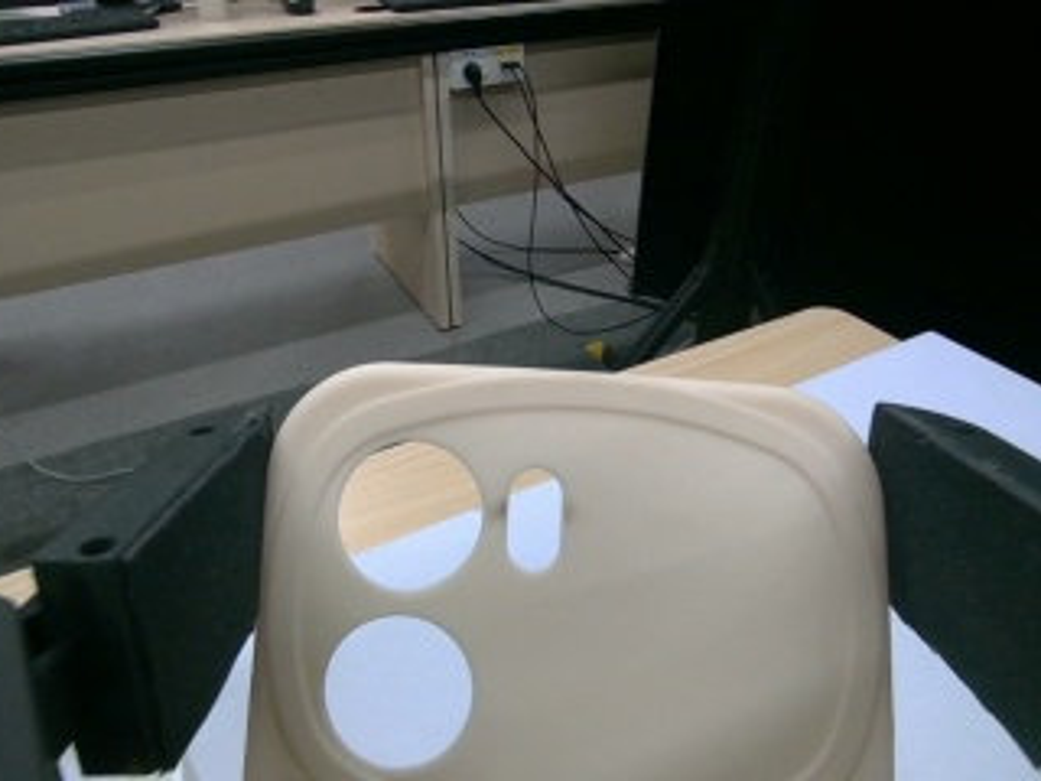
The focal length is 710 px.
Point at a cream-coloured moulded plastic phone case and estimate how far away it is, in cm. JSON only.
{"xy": [681, 658], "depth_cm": 8.6}
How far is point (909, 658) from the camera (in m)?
0.331
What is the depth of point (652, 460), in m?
0.088
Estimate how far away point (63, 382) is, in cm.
168.4
